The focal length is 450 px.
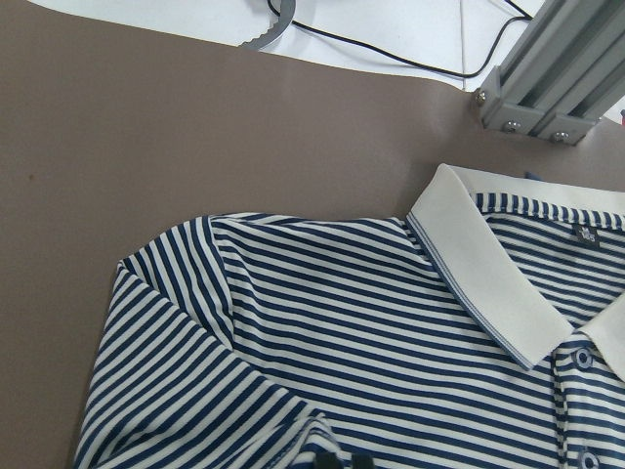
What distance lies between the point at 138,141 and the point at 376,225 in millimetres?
140

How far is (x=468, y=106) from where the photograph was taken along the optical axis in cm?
30.0

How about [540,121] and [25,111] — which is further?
[540,121]

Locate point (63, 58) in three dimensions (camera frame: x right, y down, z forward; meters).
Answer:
(-0.148, -0.106, 0.269)

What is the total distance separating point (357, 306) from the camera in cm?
23.3

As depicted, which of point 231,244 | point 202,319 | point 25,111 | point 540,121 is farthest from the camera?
point 540,121

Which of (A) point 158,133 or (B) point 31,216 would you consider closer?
(B) point 31,216

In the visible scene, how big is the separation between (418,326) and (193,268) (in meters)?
0.12

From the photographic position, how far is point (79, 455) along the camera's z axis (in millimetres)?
179

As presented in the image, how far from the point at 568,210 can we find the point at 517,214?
0.119 feet

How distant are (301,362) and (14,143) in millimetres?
191

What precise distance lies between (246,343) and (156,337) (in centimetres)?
4.0

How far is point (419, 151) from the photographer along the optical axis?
282 millimetres

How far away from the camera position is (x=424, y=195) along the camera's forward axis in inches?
10.11

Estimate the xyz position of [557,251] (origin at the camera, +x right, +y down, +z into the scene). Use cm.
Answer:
(14.4, 0.9, 26.7)

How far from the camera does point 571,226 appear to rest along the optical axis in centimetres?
26.8

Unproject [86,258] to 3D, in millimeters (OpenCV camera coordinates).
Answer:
(-111, 10, 223)

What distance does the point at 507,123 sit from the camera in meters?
0.29

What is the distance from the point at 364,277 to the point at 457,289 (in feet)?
0.16

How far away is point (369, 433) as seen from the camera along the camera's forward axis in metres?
0.21

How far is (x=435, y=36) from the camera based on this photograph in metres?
0.48

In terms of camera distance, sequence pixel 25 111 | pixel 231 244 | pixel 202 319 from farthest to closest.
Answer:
pixel 25 111 > pixel 231 244 > pixel 202 319

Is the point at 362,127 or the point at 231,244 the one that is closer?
the point at 231,244
